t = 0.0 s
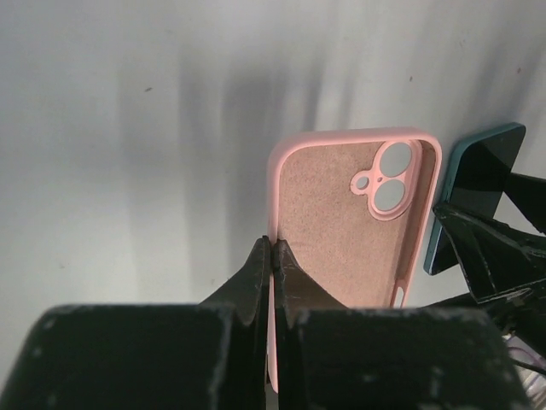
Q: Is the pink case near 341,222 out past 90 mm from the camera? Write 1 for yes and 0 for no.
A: 1
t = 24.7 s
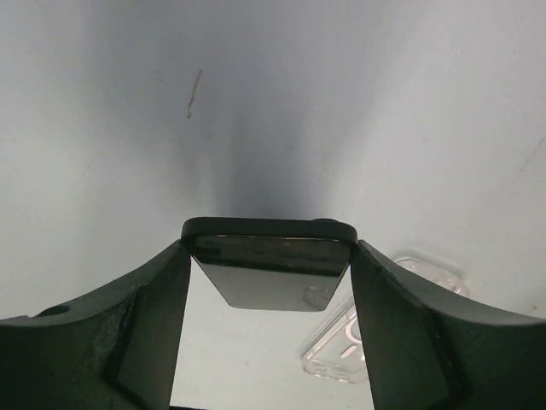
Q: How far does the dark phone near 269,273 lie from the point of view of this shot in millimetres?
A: 158
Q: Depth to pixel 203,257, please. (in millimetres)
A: 146
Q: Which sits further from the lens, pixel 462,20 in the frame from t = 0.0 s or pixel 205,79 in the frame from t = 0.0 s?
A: pixel 462,20 in the frame from t = 0.0 s
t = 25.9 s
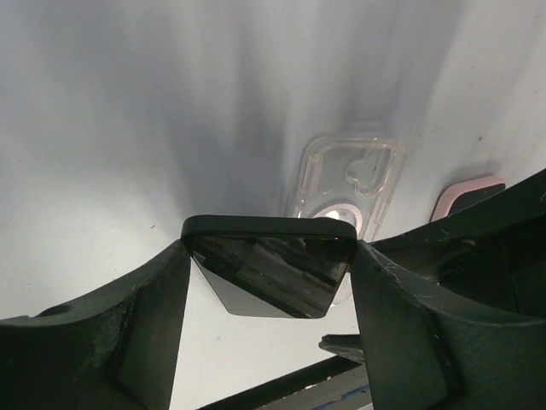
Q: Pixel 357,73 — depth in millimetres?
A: 190
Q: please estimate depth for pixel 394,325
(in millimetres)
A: 95
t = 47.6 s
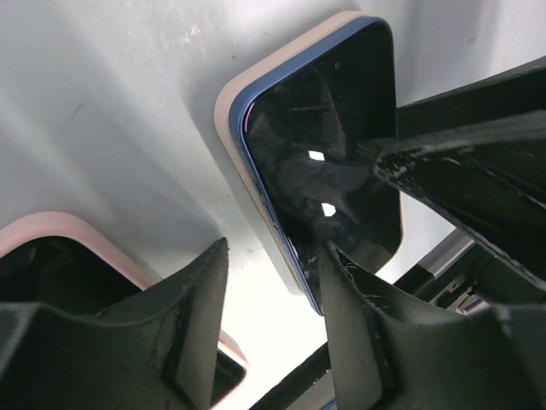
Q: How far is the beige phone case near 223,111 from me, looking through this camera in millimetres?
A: 115
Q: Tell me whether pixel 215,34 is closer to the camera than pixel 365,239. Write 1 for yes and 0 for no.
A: 1
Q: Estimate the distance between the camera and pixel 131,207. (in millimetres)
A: 120
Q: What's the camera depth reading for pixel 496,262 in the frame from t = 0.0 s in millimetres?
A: 235
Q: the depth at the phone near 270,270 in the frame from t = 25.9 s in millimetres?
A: 152
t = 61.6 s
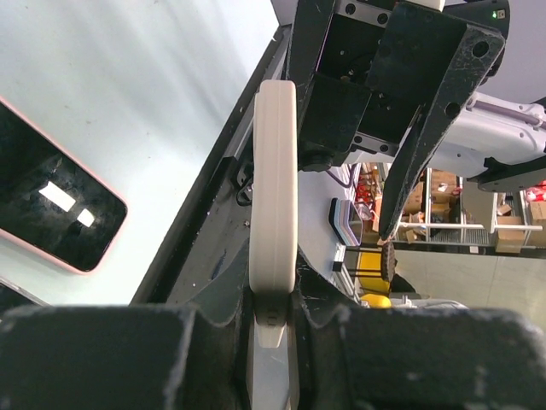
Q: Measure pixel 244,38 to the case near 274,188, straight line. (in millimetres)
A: 489
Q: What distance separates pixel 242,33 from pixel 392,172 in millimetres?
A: 409
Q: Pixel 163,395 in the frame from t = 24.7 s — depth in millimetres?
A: 108
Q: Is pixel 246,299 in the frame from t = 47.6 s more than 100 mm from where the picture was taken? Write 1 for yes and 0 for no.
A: 1
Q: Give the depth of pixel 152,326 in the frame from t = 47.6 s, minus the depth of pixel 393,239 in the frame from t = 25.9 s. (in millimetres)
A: -120
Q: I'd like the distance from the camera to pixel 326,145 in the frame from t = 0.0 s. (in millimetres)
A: 137
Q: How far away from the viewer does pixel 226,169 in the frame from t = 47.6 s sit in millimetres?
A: 134
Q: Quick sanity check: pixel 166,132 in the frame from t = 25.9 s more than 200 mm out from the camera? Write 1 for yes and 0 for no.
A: 0
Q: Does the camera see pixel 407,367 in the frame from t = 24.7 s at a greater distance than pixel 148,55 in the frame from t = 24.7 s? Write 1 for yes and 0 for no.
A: 0
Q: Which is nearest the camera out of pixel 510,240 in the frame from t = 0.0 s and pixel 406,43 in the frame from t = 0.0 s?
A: pixel 406,43 in the frame from t = 0.0 s
